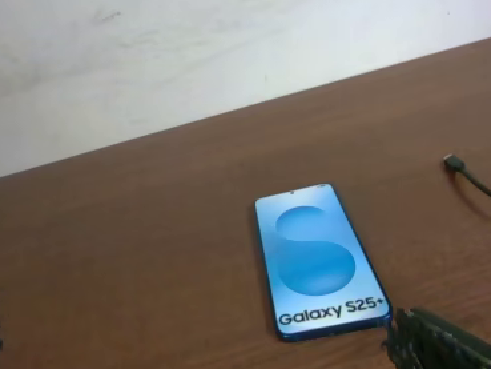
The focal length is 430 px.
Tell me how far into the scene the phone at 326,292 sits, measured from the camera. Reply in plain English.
The depth of the phone at 326,292 is 297 millimeters.
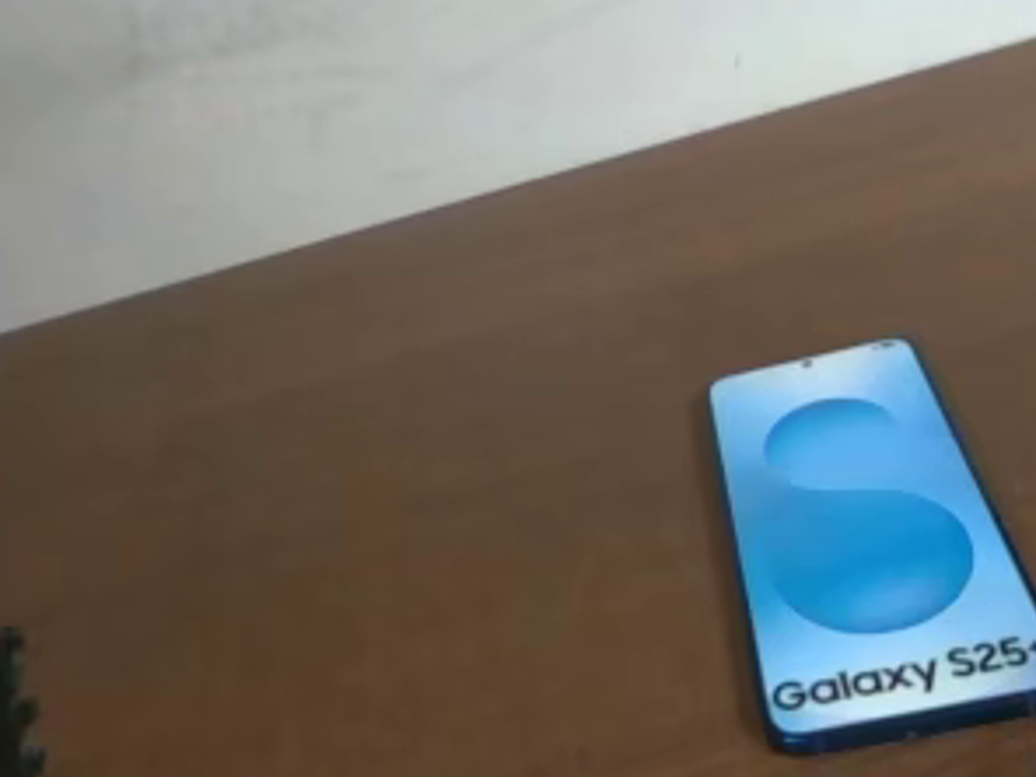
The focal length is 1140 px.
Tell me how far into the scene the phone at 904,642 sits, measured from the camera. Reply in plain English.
The depth of the phone at 904,642 is 291 millimeters.
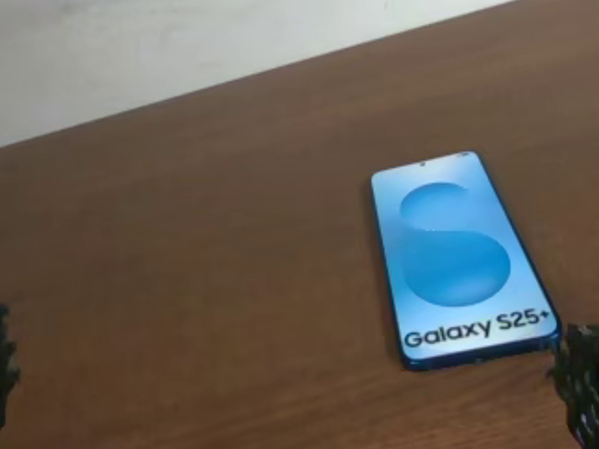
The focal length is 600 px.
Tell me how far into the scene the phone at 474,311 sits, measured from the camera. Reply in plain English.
The depth of the phone at 474,311 is 291 millimeters.
